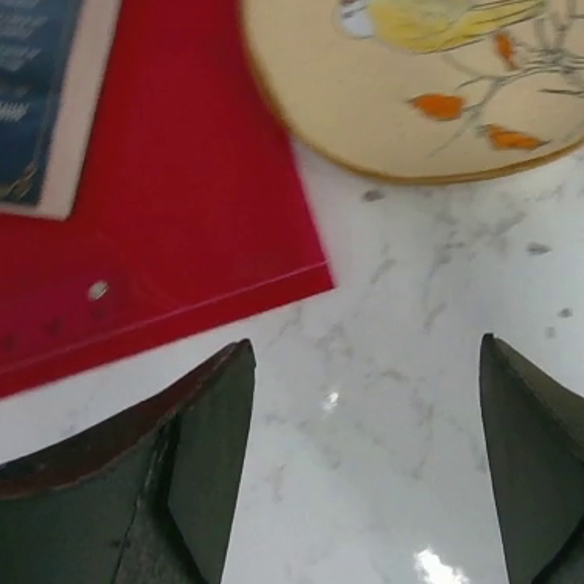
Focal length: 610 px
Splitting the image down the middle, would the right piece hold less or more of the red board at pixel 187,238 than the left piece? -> less
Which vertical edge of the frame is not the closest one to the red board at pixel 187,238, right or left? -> right
